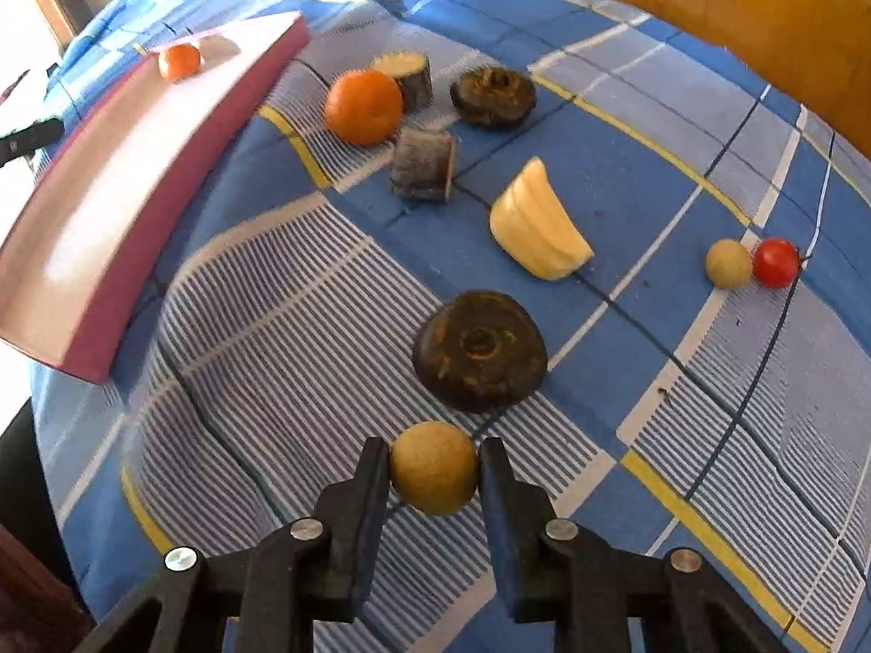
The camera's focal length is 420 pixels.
| the dark brown round fruit at pixel 481,355 - width (centimetres) | 4.2 |
| spatial distance the small yellow fruit at pixel 432,463 to the dark brown round fruit at pixel 481,355 (centimetres) | 4.3 |
| farther from viewpoint the small yellow fruit at pixel 432,463 vs the red cherry tomato at pixel 776,263 | red cherry tomato |
| the dark brown round fruit at pixel 481,355 observed depth (centimetres) | 13.7 |
